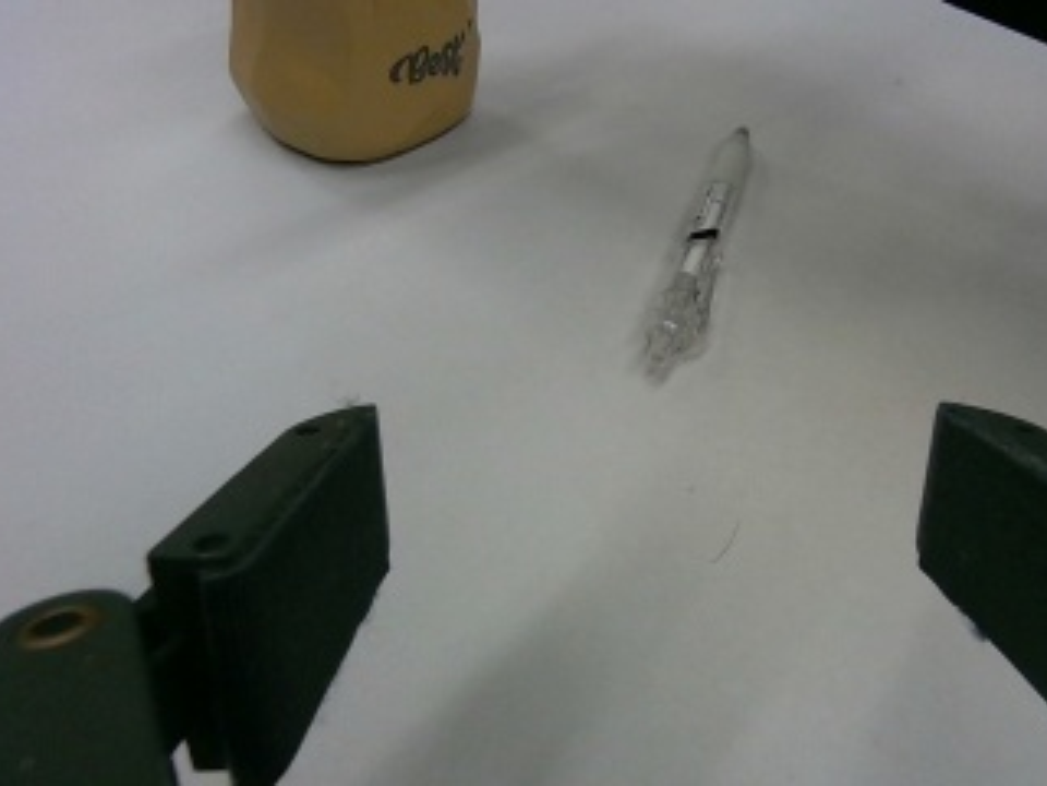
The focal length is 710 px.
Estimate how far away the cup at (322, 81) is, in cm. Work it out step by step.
Actual size ≈ 8.1 cm
Edge pixels: (233, 81), (476, 81)
Size in pixels = 476 - 233 = 243 px
Distance from the camera = focal length × actual size / size in pixels = 710 × 8.1 / 243 = 23.7 cm
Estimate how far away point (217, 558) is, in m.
0.062
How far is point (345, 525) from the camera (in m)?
0.084
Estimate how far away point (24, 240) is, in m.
0.197
